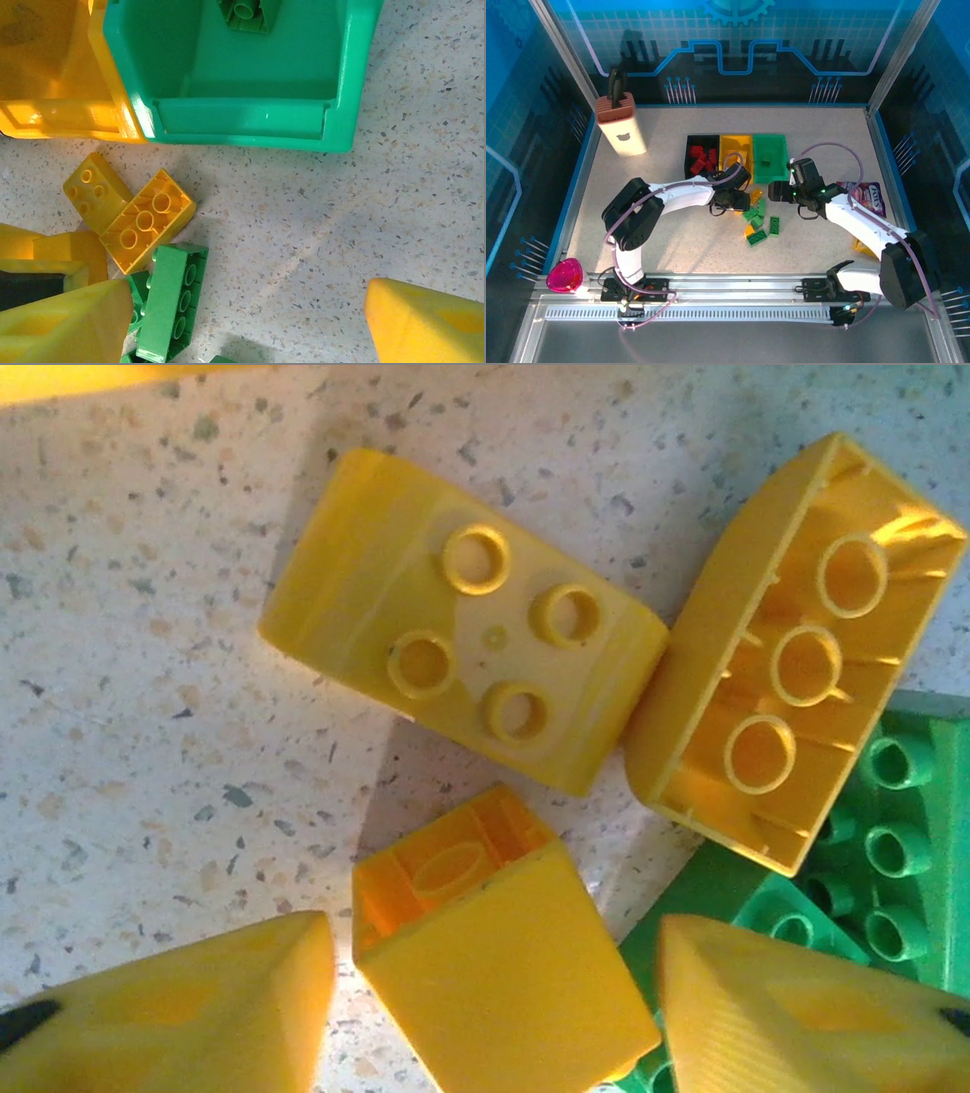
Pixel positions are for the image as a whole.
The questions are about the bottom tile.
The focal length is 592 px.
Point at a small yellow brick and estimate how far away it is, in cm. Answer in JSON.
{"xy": [485, 957], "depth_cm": 8.0}
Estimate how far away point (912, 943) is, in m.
0.100
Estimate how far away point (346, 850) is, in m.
0.105
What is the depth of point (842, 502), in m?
0.095
